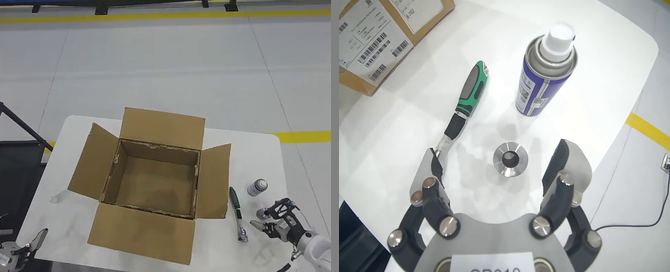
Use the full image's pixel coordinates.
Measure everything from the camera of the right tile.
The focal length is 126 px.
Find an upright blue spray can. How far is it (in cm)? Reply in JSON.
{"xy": [543, 79], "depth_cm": 10.1}
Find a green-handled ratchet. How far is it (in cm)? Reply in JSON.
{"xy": [468, 98], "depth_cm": 16.9}
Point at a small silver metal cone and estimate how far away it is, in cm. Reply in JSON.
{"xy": [510, 162], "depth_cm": 13.3}
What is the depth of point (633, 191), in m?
0.665
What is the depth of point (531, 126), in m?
0.188
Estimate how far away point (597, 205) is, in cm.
66.5
